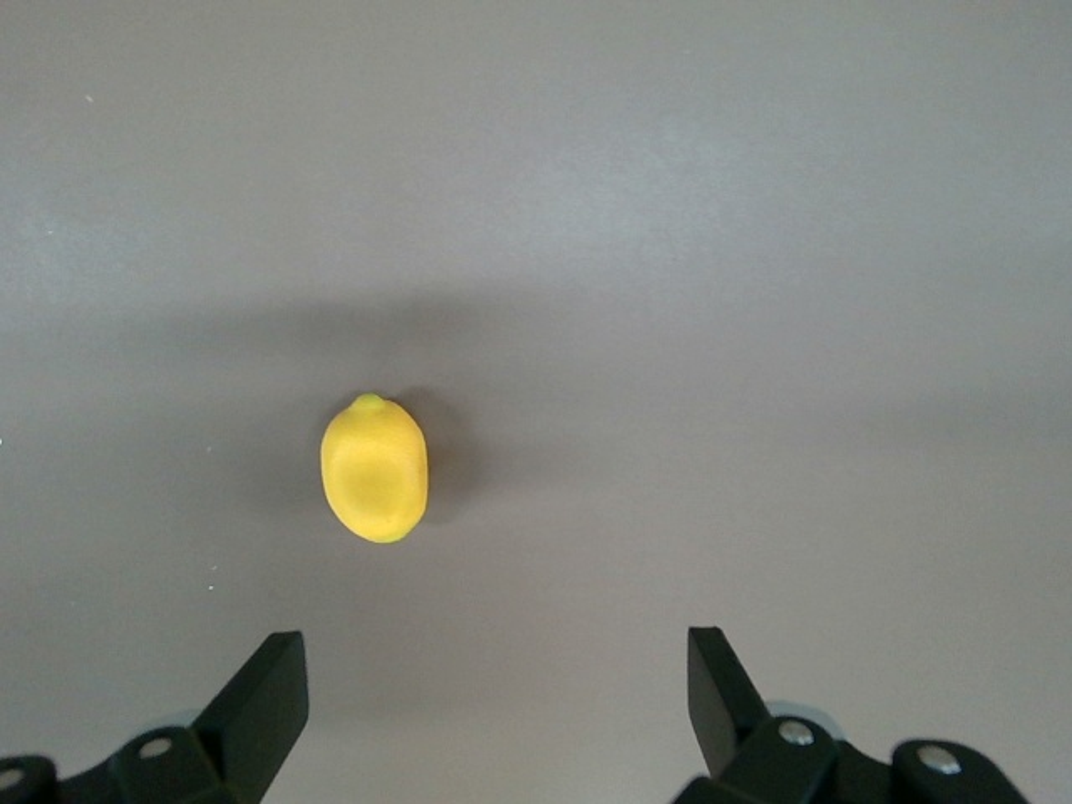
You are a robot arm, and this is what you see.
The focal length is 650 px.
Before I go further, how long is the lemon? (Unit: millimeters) Approx. 86 mm.
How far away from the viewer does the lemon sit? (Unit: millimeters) Approx. 362 mm.
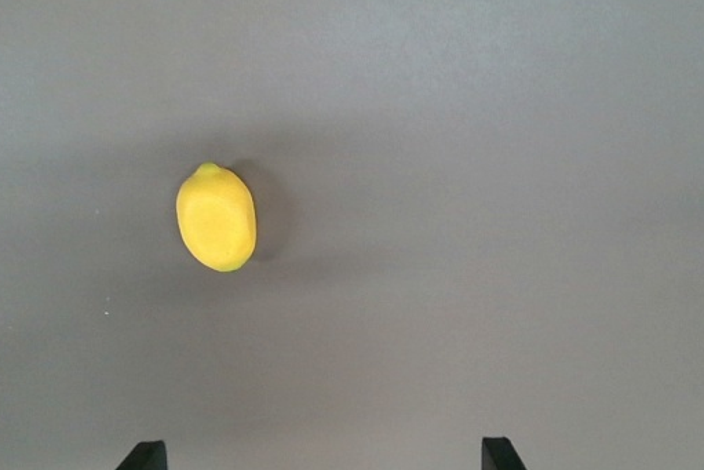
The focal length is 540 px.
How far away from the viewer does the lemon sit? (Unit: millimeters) Approx. 415 mm.
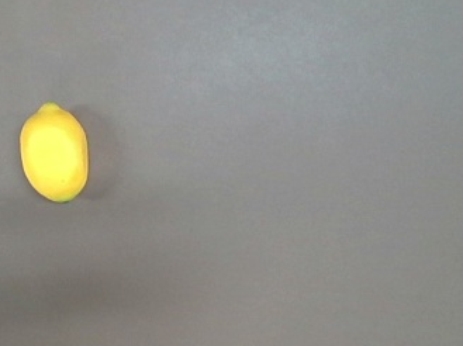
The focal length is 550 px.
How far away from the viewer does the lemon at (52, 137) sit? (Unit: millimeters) Approx. 479 mm.
